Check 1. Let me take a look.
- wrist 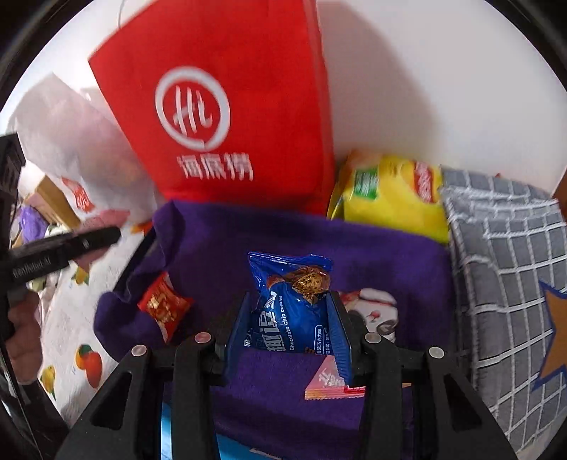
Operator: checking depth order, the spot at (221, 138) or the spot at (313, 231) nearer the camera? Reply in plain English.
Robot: It's the spot at (221, 138).
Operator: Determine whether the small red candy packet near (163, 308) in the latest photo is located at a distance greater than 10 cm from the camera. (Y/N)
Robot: Y
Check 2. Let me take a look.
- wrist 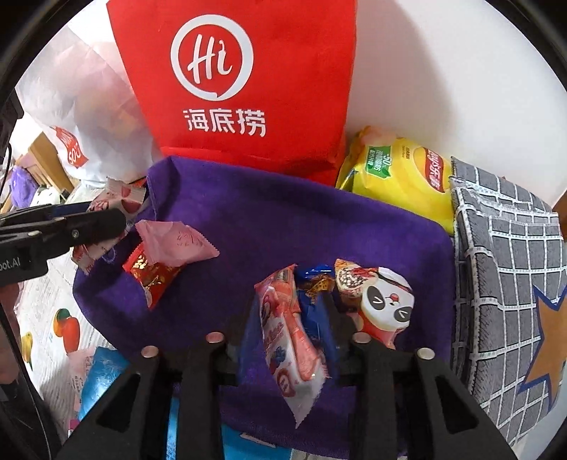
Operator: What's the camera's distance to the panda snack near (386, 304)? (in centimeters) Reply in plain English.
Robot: Around 11.5 cm.
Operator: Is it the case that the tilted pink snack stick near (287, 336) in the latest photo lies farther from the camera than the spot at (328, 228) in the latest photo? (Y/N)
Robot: N
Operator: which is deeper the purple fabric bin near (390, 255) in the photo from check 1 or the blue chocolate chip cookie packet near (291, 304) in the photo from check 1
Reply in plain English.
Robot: The purple fabric bin is the farther one.
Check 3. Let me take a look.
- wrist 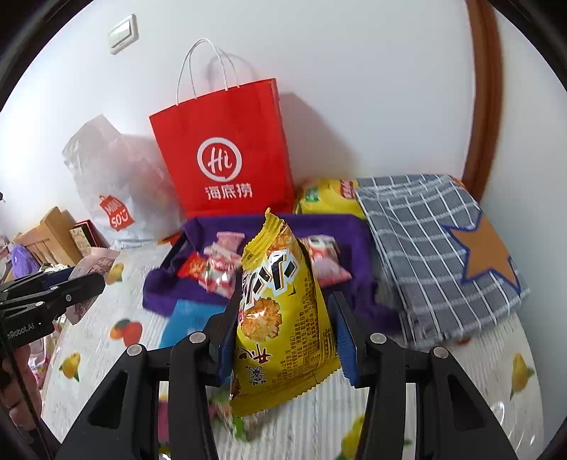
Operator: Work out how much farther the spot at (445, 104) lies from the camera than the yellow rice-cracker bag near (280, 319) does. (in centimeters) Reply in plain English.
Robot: 23.6 cm, approximately.
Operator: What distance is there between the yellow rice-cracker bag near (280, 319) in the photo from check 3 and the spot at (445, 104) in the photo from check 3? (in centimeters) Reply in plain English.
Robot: I'd say 54.1 cm.
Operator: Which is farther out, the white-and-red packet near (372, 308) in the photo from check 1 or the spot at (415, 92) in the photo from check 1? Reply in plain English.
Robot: Looks like the spot at (415, 92) in the photo from check 1.
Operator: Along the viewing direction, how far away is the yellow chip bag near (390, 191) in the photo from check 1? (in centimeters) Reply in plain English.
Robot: About 20.9 cm from the camera.
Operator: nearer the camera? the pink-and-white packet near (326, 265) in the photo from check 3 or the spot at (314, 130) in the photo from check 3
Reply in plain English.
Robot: The nearer one is the pink-and-white packet near (326, 265) in the photo from check 3.
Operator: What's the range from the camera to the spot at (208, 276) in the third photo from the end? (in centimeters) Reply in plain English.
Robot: The depth is 22.6 cm.
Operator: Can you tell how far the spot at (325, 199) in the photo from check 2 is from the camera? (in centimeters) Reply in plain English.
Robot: Looks like 19.9 cm.
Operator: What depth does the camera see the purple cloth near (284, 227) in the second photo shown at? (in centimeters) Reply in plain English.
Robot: About 20.9 cm.
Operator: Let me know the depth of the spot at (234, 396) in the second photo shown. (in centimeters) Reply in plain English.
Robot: That's 13.1 cm.
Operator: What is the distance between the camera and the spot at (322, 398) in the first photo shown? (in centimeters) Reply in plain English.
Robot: 13.2 cm or so.
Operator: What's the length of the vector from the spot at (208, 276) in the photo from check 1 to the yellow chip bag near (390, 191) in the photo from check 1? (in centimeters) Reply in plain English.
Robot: Around 21.6 cm.
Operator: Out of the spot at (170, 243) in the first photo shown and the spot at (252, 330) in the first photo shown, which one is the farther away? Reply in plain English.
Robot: That's the spot at (170, 243) in the first photo shown.
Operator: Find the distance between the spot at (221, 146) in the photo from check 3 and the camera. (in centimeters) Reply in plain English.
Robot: Looks like 32.7 cm.
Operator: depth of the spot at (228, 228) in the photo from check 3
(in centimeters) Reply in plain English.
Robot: Its depth is about 42.4 cm.
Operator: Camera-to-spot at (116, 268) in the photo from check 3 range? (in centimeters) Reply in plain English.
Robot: It's 39.0 cm away.
